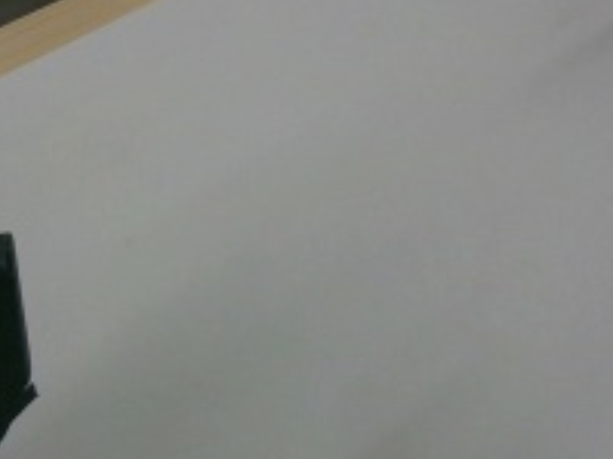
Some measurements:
### Is the spot at (x=398, y=84) nearer to the camera than the spot at (x=272, y=386), or the other way round?
That's the spot at (x=272, y=386).

### Please report the distance between the lens and the spot at (x=192, y=352). Give it in mm.
231 millimeters, roughly.

### Which is closer to where the photo was taken from, the spot at (x=512, y=211) or the spot at (x=294, y=87)?
The spot at (x=512, y=211) is in front.

### What's the distance from my viewpoint to the spot at (x=531, y=97) (mm)?
Depth: 308 millimeters.

### What is the depth value of the spot at (x=365, y=109) (mm)?
Approximately 312 millimeters.

### Not the pixel distance, the real one: how far is the spot at (x=531, y=97) from the spot at (x=512, y=211) (mm)?
Approximately 75 millimeters.

